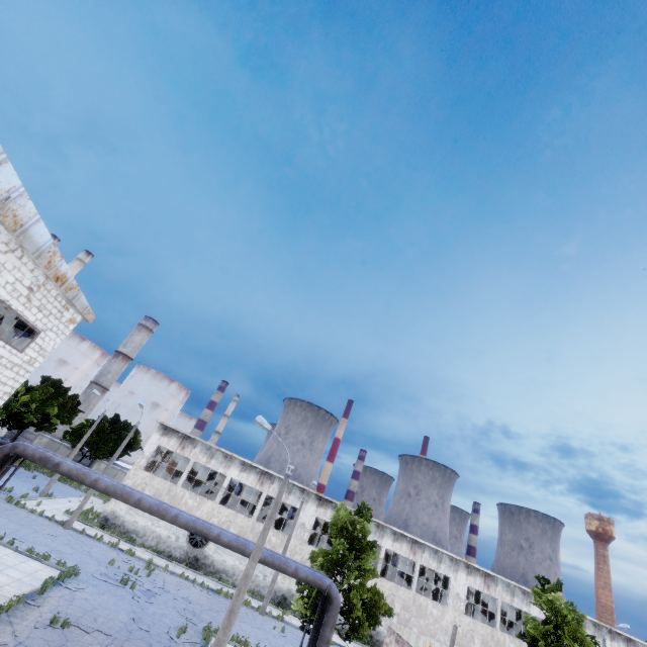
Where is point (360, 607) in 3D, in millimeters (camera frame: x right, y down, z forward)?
(1909, 14669, 16734)

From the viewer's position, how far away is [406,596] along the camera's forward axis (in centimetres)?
3278

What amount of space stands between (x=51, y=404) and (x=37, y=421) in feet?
12.4

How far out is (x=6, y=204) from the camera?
948 cm

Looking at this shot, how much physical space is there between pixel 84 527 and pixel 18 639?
19.3 metres

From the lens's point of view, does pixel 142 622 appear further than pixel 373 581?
No

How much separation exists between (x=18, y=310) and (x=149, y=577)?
2164 cm

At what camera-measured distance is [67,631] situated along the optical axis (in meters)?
13.5

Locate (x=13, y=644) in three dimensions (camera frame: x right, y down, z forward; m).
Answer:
(-11.07, 11.46, 11.55)

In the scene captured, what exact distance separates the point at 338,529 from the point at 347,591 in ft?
9.78

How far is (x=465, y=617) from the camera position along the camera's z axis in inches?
1312

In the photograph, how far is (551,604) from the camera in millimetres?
20062

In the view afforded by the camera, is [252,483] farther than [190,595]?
Yes

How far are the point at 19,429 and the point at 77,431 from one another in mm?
10360

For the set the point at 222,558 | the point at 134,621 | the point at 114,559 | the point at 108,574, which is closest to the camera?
the point at 134,621

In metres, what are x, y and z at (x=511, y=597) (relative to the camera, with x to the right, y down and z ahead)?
(20.38, 29.83, 35.16)

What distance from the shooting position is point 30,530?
22109mm

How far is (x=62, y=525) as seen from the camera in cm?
2550

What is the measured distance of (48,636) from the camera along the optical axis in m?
12.7

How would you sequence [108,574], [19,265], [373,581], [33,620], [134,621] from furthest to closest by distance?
[373,581]
[108,574]
[134,621]
[33,620]
[19,265]

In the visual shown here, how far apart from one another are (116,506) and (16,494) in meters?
8.03

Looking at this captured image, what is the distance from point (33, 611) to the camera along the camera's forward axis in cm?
1386

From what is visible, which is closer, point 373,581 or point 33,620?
point 33,620
